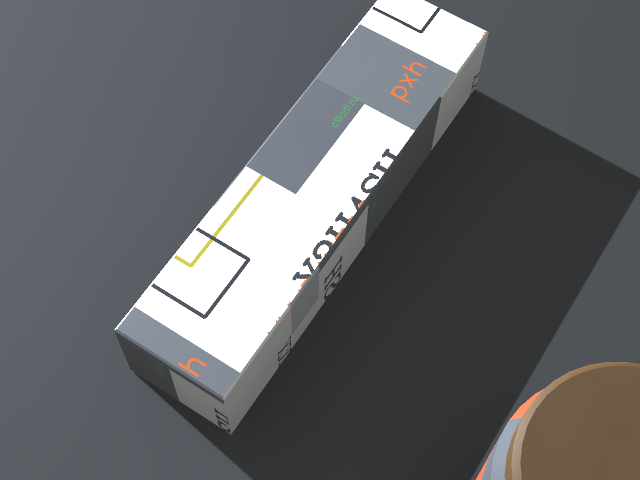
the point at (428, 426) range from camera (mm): 389
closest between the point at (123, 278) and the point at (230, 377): point at (230, 377)
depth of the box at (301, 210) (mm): 385
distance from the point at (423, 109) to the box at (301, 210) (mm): 66
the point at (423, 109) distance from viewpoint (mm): 407
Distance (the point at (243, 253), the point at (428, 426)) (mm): 95
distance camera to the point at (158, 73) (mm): 463
